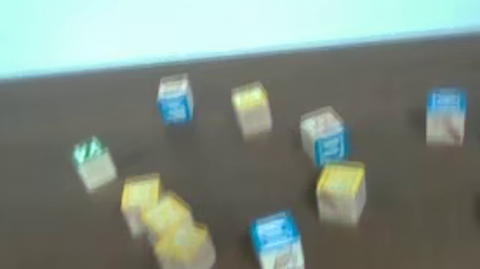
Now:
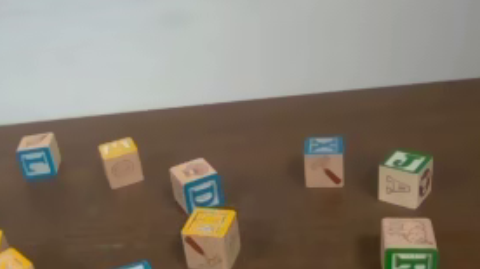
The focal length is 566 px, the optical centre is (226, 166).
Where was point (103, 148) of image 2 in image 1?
[236, 98]
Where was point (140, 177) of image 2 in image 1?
[268, 123]
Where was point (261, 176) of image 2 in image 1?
[382, 127]
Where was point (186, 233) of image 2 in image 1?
[321, 189]
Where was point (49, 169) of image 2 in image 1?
[185, 113]
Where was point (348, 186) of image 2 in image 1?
[468, 141]
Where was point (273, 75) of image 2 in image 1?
[393, 19]
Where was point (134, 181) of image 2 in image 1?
[264, 126]
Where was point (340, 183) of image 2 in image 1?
[460, 139]
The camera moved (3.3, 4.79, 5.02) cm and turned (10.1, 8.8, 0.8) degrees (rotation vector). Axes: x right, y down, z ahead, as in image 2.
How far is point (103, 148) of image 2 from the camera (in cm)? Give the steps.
In image 1: (236, 98)
Lens distortion: small
With the camera's turn undone = (236, 98) rotated by (-10.1, -8.8, -0.8) degrees = (148, 199)
Disparity in y = 199 - 148 = 51 px
Pixels from centre = 199 - 166 = 33 px
Depth = (focal length · move down - pixels from centre · move ahead) / disparity = (566 · 4.79 - 33 · 5.02) / 51 = (2711.14 - 165.66) / 51 = 2545.48 / 51 = 49.9 cm
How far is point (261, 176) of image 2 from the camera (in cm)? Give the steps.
In image 1: (382, 127)
Lens distortion: small
With the camera's turn undone = (382, 127) rotated by (-10.1, -8.8, -0.8) degrees = (292, 225)
Disparity in y = 225 - 176 = 49 px
Pixels from centre = 225 - 166 = 59 px
Depth = (focal length · move down - pixels from centre · move ahead) / disparity = (566 · 4.79 - 59 · 5.02) / 49 = (2711.14 - 296.18) / 49 = 2414.96 / 49 = 49.3 cm
